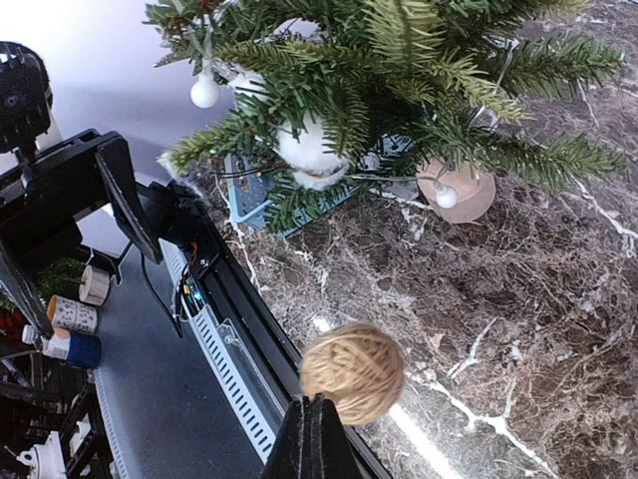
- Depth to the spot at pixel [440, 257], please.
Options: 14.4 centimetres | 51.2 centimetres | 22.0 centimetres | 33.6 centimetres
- 33.6 centimetres
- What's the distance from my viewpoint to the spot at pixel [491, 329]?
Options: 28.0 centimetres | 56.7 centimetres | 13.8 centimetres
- 28.0 centimetres
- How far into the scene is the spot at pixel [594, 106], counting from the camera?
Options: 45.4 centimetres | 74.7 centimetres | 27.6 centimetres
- 27.6 centimetres
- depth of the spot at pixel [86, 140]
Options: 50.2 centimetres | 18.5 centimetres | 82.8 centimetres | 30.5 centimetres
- 18.5 centimetres
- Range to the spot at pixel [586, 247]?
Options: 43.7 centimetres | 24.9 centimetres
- 24.9 centimetres
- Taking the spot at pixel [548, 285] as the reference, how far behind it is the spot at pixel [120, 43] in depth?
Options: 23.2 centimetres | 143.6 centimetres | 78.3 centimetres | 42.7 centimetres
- 23.2 centimetres
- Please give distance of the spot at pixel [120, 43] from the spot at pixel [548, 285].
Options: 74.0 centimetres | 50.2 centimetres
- 74.0 centimetres
